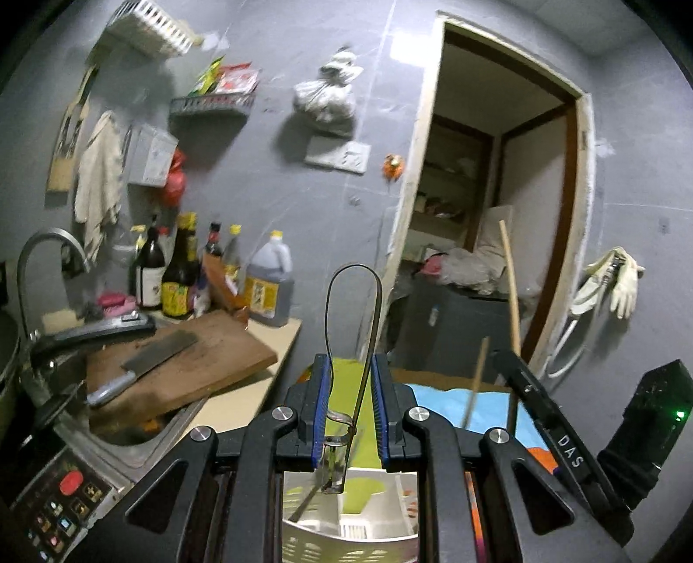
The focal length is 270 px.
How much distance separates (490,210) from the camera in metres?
1.659

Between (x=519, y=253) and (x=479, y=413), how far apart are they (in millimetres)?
1248

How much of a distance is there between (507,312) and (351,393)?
108.4cm

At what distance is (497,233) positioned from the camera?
1.550 metres

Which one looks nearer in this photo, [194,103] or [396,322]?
[194,103]

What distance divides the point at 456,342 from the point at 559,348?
55.3cm

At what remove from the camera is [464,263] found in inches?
51.05

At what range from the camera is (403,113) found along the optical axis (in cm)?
67.0

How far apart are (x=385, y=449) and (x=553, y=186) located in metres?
1.584

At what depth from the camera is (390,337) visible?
181.9cm

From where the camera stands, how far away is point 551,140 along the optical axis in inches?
41.22

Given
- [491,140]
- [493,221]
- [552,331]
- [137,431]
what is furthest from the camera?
[491,140]

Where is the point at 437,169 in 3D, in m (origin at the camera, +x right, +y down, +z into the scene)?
(0.709, -0.884, 1.887)

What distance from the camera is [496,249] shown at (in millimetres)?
1540

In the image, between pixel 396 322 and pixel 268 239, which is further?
pixel 396 322

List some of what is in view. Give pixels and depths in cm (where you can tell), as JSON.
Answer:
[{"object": "doorway", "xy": [500, 194], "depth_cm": 166.6}, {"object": "faucet", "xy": [56, 233]}, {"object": "cleaver", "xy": [157, 355], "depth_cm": 40.0}, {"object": "white slotted basket", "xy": [346, 546]}, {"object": "looped wire handle", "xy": [377, 305]}]

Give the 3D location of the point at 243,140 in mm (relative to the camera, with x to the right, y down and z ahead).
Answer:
(-309, -429, 688)

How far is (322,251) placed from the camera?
75.8 cm
